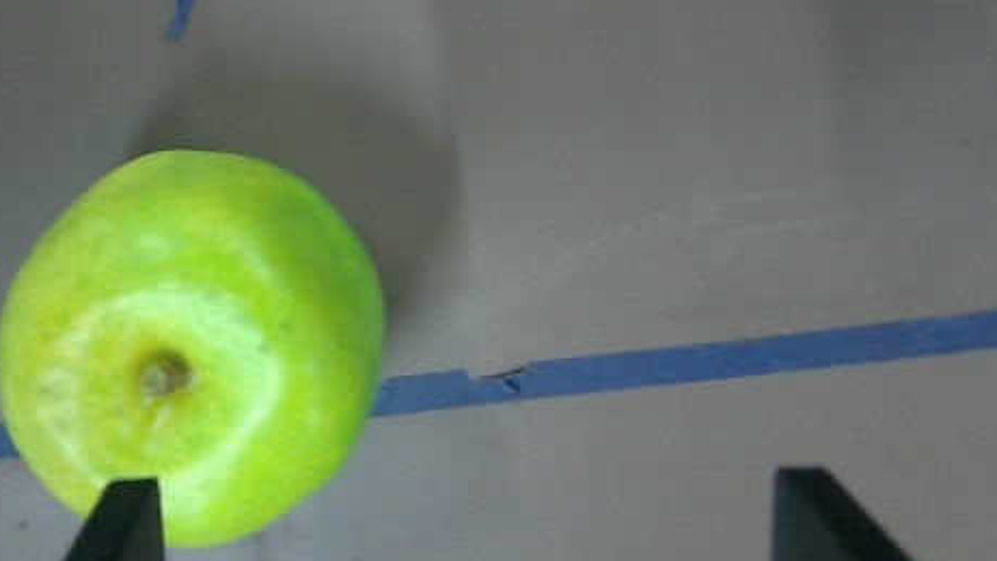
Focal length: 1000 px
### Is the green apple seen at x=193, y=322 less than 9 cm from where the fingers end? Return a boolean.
true

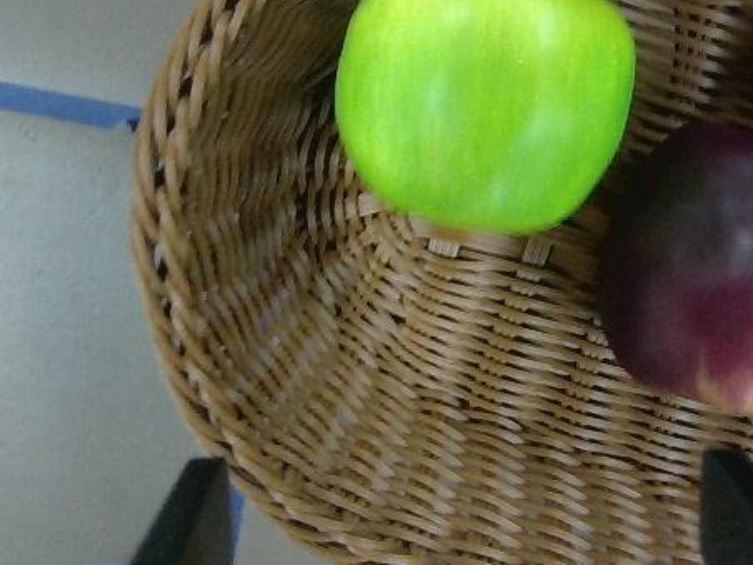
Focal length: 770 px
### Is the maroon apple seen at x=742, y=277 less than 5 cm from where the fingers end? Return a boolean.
false

